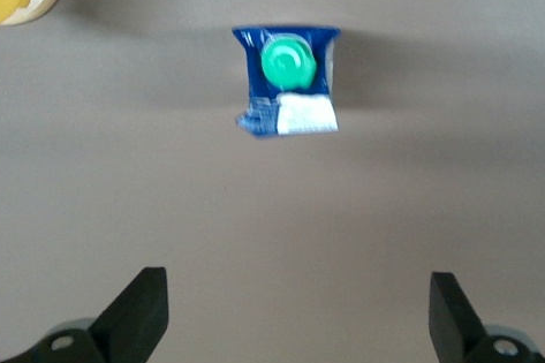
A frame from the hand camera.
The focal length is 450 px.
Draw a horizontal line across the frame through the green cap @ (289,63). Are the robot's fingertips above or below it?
Below.
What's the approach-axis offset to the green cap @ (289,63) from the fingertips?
Roughly 13 centimeters.
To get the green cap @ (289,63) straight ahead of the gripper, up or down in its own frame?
Up.
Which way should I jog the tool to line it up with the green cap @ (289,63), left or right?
Left.
